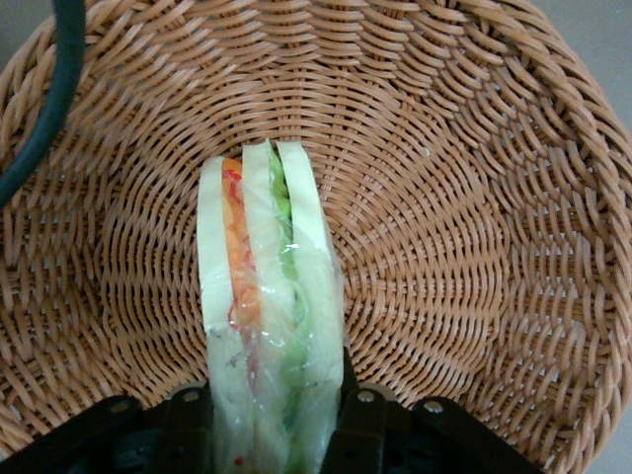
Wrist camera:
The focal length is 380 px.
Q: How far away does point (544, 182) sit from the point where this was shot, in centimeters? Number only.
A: 16.9
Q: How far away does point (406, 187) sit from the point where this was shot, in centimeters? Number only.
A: 19.1
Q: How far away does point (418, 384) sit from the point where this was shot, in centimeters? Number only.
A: 12.5
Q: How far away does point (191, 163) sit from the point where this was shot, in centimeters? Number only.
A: 19.1
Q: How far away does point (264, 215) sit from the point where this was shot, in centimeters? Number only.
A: 14.6
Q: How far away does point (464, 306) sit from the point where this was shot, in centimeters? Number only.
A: 19.8
